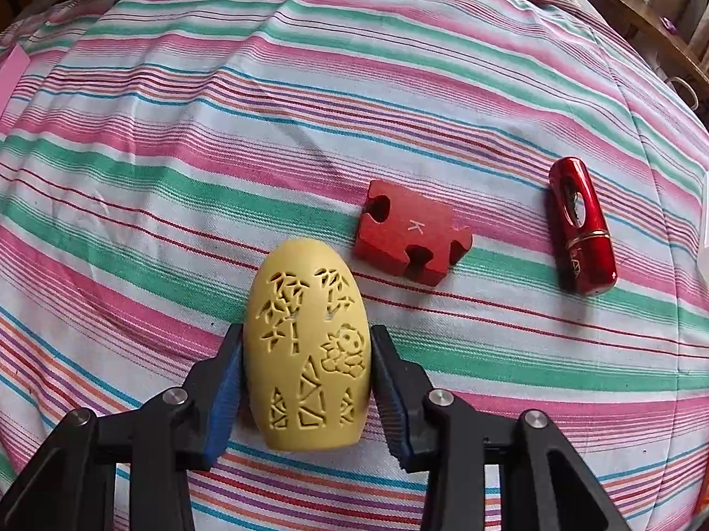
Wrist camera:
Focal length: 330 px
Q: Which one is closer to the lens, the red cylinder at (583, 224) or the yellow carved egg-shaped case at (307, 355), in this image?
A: The yellow carved egg-shaped case is the nearer one.
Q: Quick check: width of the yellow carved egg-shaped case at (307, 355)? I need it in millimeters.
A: Maybe 40 millimeters.
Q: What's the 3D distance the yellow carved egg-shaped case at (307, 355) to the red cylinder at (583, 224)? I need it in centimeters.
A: My estimate is 13.9 centimeters.
